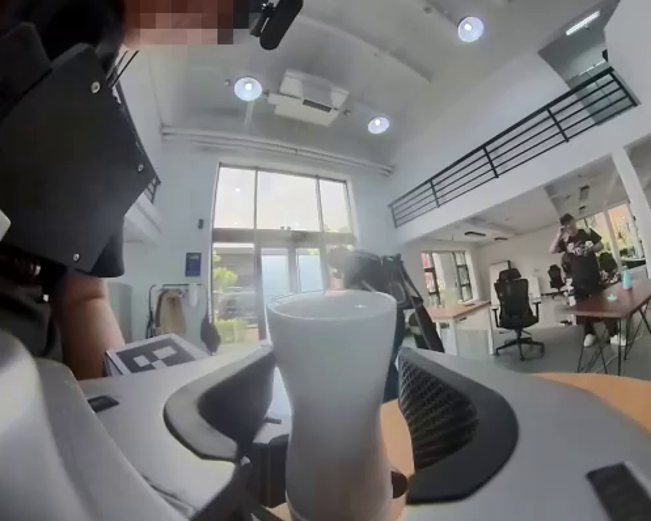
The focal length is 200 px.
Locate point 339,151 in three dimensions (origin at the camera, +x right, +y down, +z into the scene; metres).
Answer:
(0.451, -3.596, 5.945)

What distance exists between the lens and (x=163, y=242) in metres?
3.755

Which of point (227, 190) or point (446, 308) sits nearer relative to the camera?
point (446, 308)

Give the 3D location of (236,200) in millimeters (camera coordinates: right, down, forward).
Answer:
(-2411, -1584, 4966)

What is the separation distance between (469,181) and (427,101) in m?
3.064

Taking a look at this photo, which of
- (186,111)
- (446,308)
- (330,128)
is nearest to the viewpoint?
(446,308)

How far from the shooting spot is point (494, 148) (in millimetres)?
3276

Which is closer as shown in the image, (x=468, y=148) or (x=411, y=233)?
(x=468, y=148)

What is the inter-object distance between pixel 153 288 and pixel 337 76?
6.734 m

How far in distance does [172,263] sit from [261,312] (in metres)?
2.350

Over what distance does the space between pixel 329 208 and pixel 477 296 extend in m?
7.794

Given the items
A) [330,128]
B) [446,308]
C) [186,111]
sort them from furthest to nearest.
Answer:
[330,128]
[186,111]
[446,308]

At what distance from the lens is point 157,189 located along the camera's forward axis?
12.532ft

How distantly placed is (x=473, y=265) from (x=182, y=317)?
10.769 m

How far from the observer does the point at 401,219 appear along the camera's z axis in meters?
6.367

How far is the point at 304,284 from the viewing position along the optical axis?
5.403 m

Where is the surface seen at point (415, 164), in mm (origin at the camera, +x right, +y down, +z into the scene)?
(2915, -3110, 5612)

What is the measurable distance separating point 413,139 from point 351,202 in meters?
3.034

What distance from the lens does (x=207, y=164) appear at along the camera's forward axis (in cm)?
452.6

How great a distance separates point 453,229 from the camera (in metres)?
5.216

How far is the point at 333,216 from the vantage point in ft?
20.350

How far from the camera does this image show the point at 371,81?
4.210m

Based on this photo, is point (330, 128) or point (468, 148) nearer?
point (468, 148)
